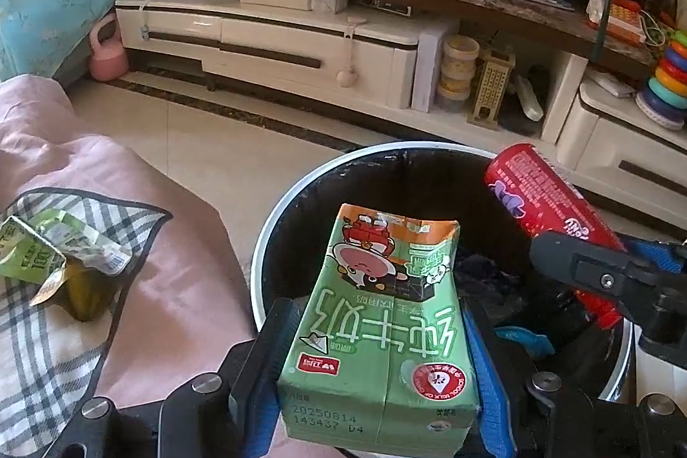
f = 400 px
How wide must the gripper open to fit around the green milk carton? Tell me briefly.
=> It's about 1.7 in across.
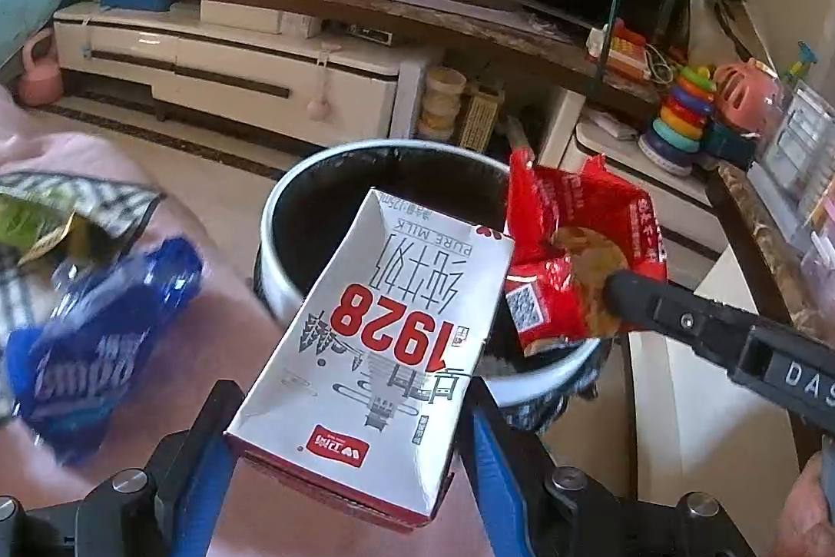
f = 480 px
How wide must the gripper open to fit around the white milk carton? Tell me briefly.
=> It's about 1.8 in across.
